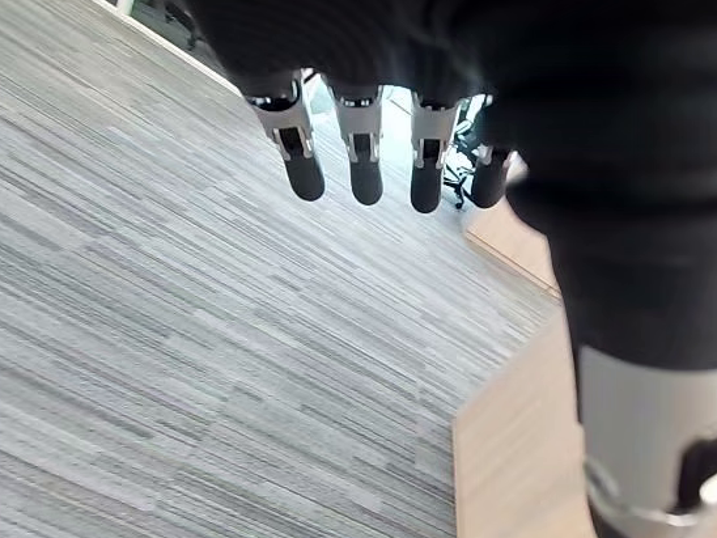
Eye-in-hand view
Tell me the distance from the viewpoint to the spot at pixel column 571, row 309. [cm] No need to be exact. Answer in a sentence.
From the viewpoint of this photo, the spot at pixel column 571, row 309 is 7 cm away.
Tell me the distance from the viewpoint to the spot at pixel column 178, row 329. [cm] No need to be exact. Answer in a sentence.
From the viewpoint of this photo, the spot at pixel column 178, row 329 is 78 cm away.
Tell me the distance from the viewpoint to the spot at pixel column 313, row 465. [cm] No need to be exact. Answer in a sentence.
From the viewpoint of this photo, the spot at pixel column 313, row 465 is 71 cm away.
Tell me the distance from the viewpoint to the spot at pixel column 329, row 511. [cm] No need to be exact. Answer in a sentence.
From the viewpoint of this photo, the spot at pixel column 329, row 511 is 66 cm away.
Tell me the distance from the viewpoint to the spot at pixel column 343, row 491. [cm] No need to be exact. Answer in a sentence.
From the viewpoint of this photo, the spot at pixel column 343, row 491 is 70 cm away.
